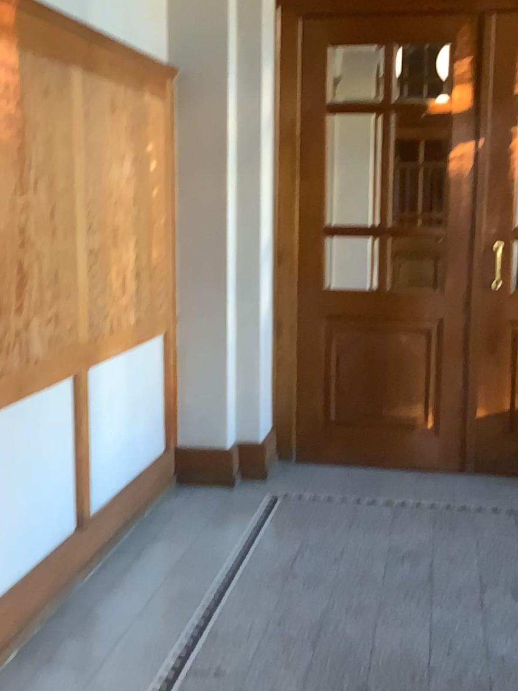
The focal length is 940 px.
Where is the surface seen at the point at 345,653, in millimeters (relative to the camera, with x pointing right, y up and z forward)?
(302, -1083, 3334)

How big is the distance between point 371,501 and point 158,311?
4.93ft

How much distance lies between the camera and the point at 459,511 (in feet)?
15.8

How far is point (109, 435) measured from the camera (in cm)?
434

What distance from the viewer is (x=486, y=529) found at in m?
4.55

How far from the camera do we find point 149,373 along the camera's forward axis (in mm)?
4879

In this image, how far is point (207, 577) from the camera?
4.01m

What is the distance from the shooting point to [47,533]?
3683 millimetres

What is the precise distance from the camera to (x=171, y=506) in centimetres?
496

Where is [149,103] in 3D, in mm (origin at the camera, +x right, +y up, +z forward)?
(-541, 1200, 4679)

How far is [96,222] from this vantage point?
157 inches

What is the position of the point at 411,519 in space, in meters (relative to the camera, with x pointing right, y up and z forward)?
(0.76, -0.87, 4.69)

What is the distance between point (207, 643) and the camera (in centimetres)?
340
